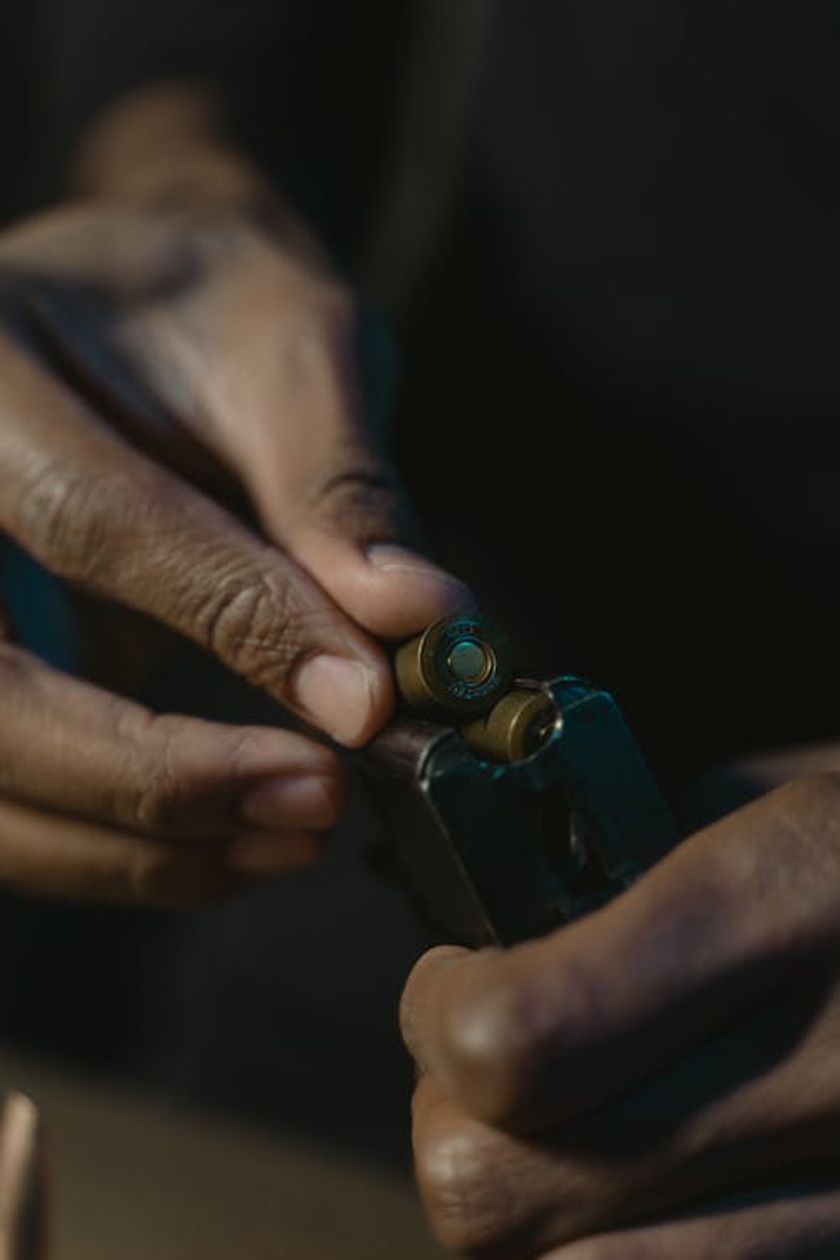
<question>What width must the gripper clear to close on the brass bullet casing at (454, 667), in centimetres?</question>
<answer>It measures about 1.1 cm.</answer>
